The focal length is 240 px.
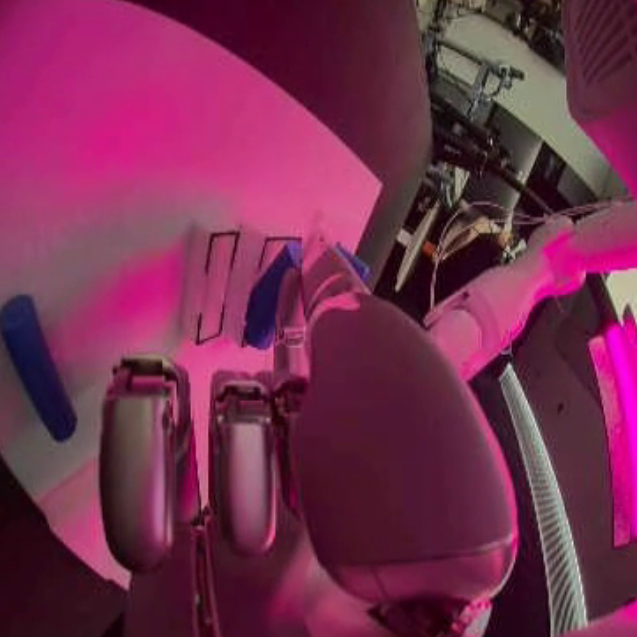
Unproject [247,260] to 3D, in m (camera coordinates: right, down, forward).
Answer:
(-0.040, -0.027, 0.131)

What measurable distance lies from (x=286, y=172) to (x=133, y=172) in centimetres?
9.4

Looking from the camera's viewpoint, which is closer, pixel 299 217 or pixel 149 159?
pixel 149 159

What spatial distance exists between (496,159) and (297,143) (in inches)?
25.08

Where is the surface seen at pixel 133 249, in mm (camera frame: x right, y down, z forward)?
(-78, -25, 81)

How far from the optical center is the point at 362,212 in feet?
0.972

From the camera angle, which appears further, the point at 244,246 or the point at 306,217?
the point at 306,217

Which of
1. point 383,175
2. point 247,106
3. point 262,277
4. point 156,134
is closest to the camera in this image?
point 156,134

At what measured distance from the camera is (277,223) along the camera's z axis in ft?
0.529

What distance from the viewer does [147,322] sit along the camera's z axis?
0.102 meters

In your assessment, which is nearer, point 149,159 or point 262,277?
point 149,159

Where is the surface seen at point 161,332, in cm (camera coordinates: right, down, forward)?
(-8.5, 0.5, 11.2)

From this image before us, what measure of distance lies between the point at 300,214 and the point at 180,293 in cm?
10.3

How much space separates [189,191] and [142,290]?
0.042 metres

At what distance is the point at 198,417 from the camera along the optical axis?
170 millimetres

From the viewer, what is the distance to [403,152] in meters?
0.329

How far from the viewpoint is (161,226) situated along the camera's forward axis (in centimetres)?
8.9

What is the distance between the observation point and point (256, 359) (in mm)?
225

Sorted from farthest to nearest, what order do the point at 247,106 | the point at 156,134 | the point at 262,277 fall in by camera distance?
1. the point at 262,277
2. the point at 247,106
3. the point at 156,134

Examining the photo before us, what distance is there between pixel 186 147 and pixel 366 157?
196 millimetres

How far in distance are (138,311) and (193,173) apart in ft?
0.187

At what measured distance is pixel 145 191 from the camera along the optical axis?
2.97 inches

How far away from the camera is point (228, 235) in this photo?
0.112 m
